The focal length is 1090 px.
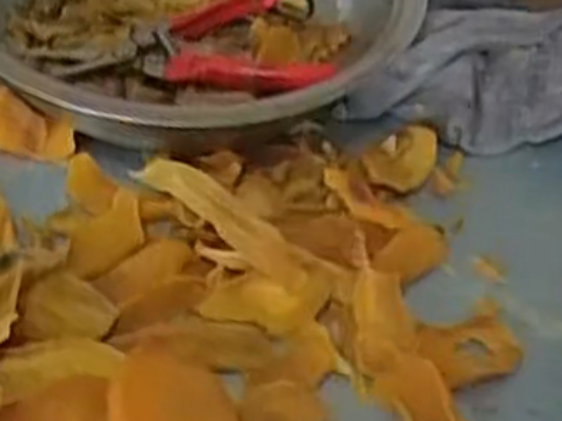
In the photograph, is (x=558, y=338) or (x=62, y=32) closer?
(x=558, y=338)

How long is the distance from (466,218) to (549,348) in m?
0.092

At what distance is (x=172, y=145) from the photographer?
1.977ft

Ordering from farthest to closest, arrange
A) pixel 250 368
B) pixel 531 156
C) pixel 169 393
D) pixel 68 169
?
1. pixel 531 156
2. pixel 68 169
3. pixel 250 368
4. pixel 169 393

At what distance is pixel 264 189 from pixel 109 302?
0.380ft

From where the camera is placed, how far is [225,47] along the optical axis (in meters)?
0.693

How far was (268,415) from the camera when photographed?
51.0cm

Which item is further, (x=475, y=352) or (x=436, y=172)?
(x=436, y=172)

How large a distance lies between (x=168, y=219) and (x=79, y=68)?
12.3 cm

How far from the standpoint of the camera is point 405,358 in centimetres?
53.5

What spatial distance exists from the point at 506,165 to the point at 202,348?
24.2cm

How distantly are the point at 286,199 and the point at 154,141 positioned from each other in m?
0.080

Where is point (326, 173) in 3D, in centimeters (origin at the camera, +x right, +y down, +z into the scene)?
(2.4, -2.0, 59.6)

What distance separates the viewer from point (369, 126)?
0.672 meters

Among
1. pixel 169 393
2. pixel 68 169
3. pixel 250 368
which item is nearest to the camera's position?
pixel 169 393

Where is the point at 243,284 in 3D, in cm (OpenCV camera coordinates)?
(-1.9, 3.7, 55.2)

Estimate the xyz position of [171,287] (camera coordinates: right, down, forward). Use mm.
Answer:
(-56, 39, 552)

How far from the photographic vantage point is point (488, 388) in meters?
0.552

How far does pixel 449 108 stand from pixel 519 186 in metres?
0.062

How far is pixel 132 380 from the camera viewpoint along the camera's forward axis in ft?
1.562

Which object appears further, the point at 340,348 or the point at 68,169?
the point at 68,169

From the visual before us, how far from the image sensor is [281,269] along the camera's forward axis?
0.557 m

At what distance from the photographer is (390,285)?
0.565 meters
